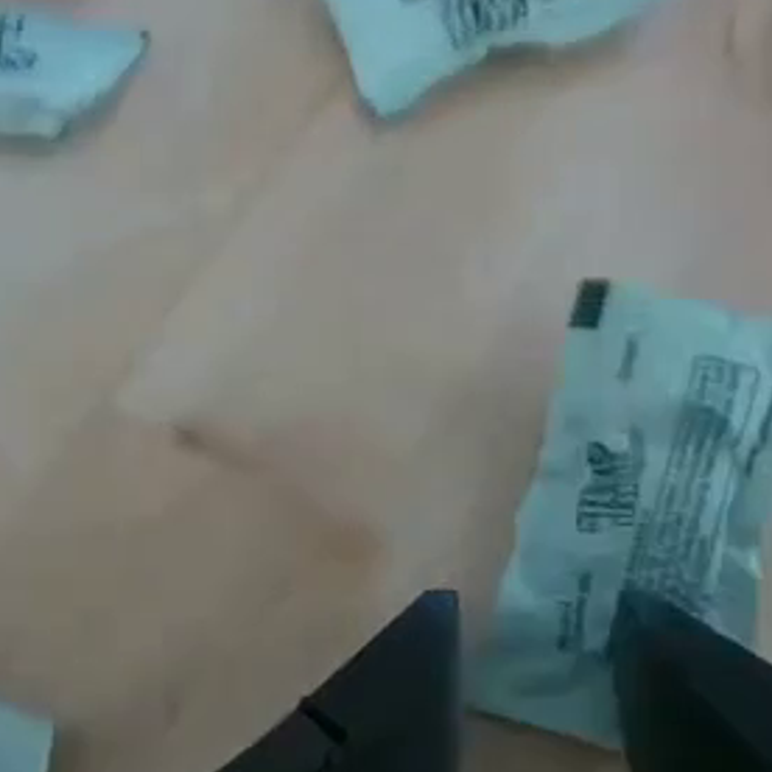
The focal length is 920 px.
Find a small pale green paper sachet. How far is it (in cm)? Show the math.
Location: (678, 429)
Edges: (588, 739), (712, 306)
Size in pixels = √((712 − 588)² + (739 − 306)²) = 450 px
Physical size ≈ 5.7 cm
Depth = focal length × physical size ÷ size in pixels = 920 × 5.7 ÷ 450 = 11.7 cm
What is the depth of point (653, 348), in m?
0.117
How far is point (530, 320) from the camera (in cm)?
12.9
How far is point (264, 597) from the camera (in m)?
0.113
